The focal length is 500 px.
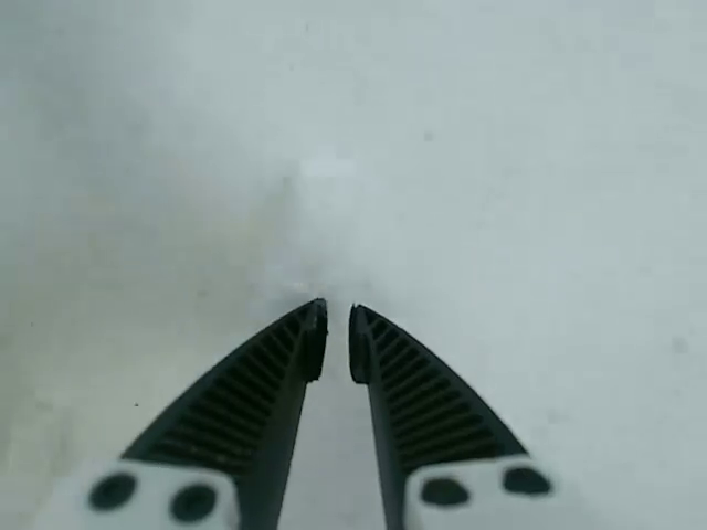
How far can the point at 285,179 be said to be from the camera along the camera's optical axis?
146 mm

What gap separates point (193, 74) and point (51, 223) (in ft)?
0.22

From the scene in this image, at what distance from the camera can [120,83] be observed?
0.443 feet

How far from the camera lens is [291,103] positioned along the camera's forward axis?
135mm

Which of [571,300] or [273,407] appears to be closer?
[273,407]

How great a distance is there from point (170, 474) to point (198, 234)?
9.1 cm

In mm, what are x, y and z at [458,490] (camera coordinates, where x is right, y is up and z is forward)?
(14, -34, 76)

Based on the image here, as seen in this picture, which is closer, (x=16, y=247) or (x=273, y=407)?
(x=273, y=407)

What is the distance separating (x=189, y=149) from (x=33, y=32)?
0.05 metres

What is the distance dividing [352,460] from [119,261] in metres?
0.10

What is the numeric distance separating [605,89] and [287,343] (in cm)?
11.4

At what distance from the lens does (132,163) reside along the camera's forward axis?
147 millimetres

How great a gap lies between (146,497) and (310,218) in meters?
0.09

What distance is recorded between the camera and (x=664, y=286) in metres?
0.16

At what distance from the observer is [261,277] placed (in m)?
0.16

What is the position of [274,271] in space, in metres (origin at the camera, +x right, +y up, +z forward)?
(-0.028, -0.002, 0.158)

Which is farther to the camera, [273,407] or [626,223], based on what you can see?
[626,223]

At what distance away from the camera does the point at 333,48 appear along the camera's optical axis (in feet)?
0.43

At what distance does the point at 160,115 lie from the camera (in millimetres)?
138

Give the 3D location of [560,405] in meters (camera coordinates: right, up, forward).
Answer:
(0.069, -0.049, 0.175)

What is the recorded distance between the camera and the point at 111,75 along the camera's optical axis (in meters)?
0.14
